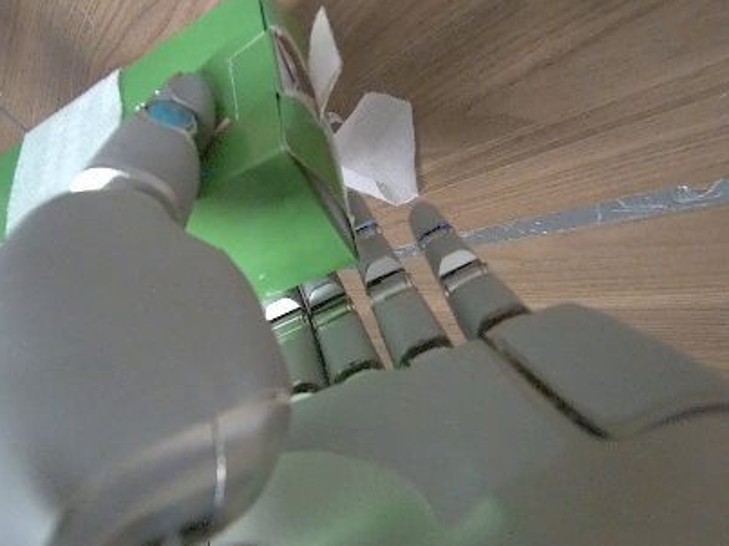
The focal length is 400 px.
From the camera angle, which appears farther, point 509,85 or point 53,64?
point 53,64

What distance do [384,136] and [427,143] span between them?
1.25 inches

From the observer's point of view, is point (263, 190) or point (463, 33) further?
point (463, 33)

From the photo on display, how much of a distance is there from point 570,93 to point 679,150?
0.212ft

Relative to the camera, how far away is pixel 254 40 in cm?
11.7

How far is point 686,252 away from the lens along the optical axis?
0.29 metres

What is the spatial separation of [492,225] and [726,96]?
14.3cm

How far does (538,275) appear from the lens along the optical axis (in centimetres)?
36.3

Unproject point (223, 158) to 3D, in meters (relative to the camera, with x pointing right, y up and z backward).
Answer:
(-0.038, 0.028, -0.103)

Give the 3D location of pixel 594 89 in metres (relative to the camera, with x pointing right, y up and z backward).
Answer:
(0.119, 0.090, -0.235)

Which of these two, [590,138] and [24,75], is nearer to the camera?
[590,138]

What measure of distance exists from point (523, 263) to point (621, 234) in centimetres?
7.2

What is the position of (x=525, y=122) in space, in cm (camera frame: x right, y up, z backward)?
(9.5, 8.4, -26.1)

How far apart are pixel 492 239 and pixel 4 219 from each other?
1.050 ft

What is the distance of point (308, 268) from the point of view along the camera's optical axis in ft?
0.43

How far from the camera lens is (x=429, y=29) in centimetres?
23.6

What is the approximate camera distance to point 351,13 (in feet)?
0.80

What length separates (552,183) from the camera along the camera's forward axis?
28.9 centimetres

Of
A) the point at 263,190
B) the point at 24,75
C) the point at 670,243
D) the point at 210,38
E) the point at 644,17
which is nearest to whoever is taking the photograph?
the point at 263,190

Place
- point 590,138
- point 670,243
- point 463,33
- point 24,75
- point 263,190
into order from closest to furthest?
point 263,190 → point 463,33 → point 590,138 → point 670,243 → point 24,75

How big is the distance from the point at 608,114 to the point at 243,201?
223 millimetres

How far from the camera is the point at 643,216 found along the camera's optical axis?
0.28 meters

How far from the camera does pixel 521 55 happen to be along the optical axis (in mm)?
233
